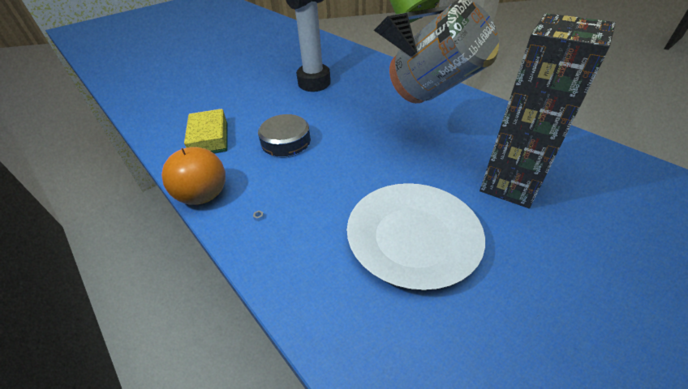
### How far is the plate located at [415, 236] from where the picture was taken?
43 cm

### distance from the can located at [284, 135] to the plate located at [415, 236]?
26 cm

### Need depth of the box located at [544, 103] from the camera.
37 cm

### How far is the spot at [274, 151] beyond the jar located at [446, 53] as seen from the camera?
15 cm

